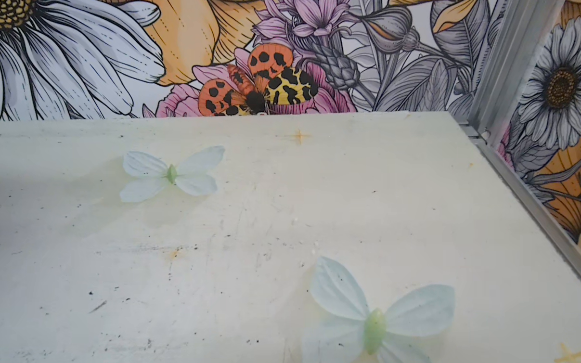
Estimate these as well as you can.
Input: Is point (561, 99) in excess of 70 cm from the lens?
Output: no
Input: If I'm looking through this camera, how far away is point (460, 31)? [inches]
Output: 16.0 in
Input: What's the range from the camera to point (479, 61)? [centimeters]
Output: 42.7 cm
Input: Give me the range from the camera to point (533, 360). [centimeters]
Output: 18.1 cm
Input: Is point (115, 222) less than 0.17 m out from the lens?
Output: no
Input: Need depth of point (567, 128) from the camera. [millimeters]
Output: 336 mm
